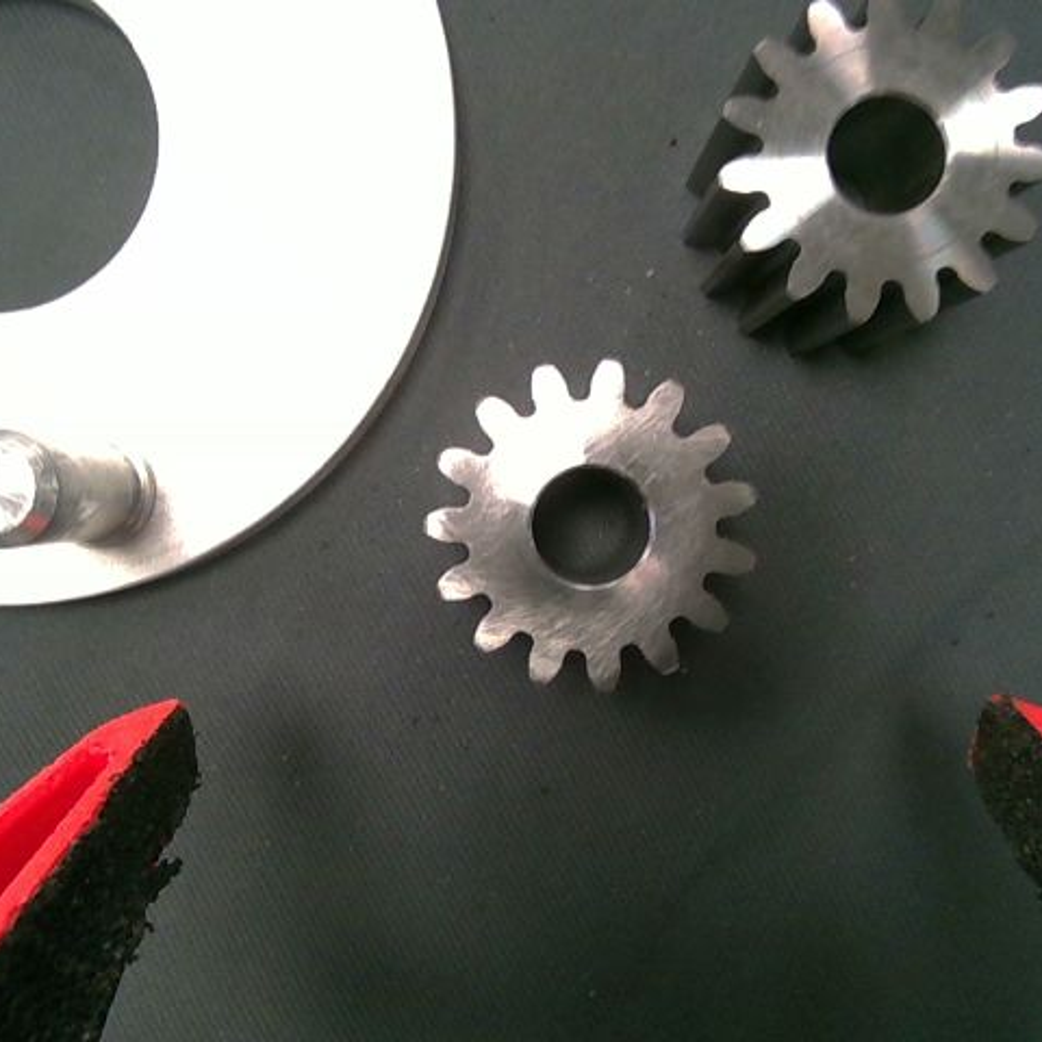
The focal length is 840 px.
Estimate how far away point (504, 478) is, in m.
0.11
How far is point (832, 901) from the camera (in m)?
0.13
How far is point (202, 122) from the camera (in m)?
0.12
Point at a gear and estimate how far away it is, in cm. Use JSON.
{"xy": [572, 435], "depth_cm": 10.8}
